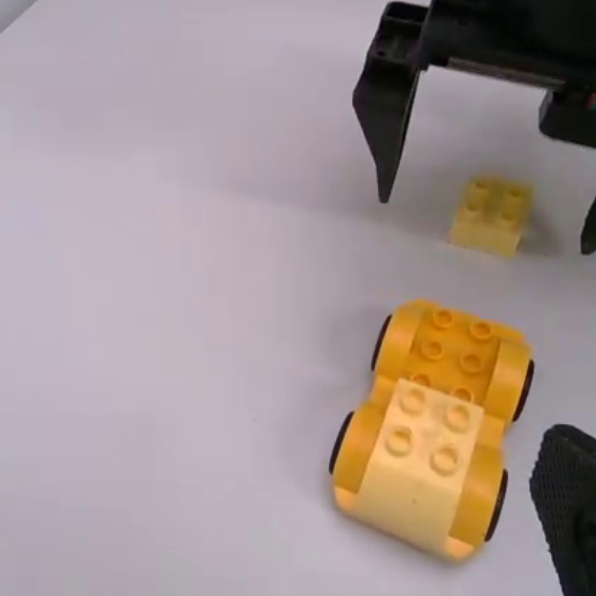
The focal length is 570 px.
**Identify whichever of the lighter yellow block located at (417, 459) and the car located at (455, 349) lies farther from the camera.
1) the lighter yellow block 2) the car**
2

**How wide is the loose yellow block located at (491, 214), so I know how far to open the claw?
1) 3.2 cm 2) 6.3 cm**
1

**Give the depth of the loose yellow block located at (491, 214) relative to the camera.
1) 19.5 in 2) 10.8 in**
2

